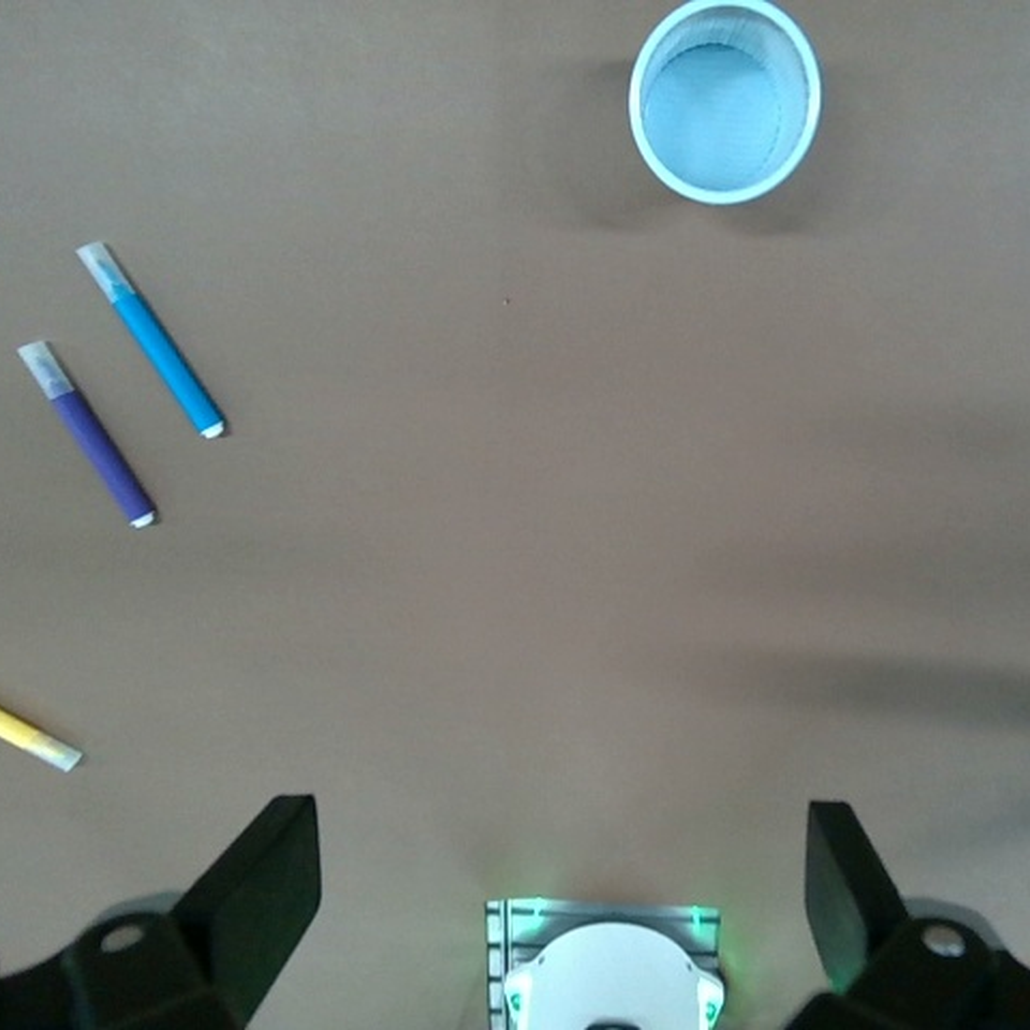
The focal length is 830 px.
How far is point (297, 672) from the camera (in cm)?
61.4
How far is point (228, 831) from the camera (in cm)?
66.8
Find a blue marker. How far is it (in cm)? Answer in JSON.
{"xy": [95, 256], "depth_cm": 50.7}
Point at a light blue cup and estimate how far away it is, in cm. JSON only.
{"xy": [724, 101], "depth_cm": 47.1}
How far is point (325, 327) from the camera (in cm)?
52.4
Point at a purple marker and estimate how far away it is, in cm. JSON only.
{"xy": [86, 430], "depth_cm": 54.1}
